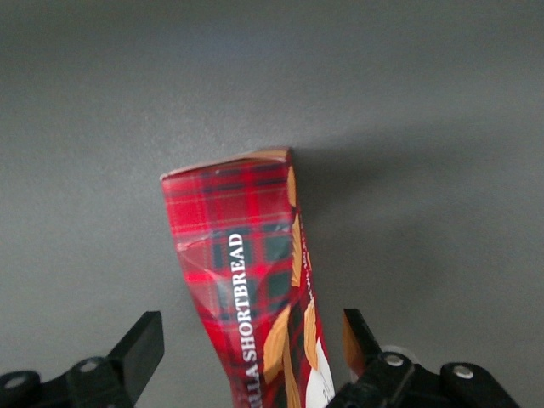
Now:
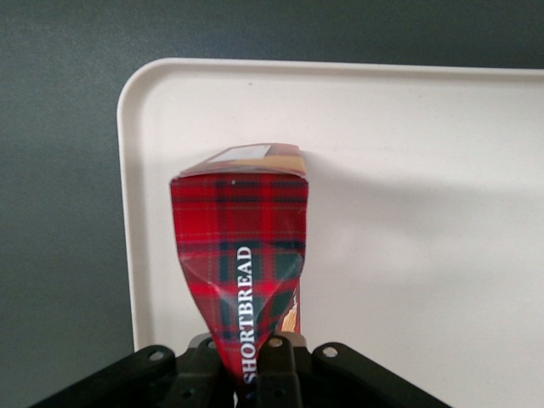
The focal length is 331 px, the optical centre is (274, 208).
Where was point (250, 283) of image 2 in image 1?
moved
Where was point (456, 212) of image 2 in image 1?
out of view
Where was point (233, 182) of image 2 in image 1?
moved
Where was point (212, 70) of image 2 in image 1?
out of view
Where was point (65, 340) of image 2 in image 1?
out of view
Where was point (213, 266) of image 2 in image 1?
moved
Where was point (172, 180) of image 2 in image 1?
moved
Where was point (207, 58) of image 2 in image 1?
out of view
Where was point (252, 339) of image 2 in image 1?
moved
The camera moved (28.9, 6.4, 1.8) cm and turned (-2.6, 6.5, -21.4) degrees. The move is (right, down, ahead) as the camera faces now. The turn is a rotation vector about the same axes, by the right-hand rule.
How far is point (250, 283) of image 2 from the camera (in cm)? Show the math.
Same point in image 1: it moved, so can't triangulate
Depth ≈ 10.3 cm
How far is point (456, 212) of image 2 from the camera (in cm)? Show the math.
Same point in image 1: out of view, so can't triangulate
Depth ≈ 21.8 cm
